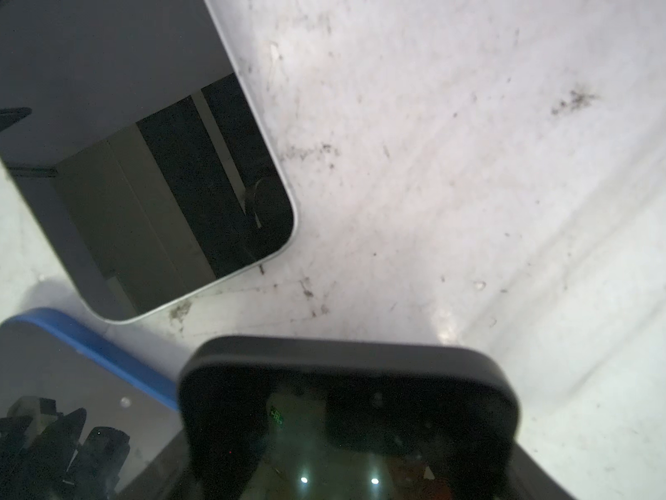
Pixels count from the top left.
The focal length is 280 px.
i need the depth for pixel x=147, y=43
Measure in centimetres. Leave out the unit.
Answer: 7.6
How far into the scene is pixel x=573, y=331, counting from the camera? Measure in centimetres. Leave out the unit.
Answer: 9.4
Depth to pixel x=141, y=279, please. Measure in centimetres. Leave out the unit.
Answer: 8.9
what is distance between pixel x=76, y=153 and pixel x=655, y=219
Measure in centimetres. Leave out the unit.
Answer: 17.9
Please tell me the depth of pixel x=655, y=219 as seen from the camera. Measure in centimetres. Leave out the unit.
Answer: 8.7
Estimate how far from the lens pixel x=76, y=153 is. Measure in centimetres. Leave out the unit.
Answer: 8.2
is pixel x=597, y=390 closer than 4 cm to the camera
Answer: no
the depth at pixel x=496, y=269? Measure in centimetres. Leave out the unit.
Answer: 9.1
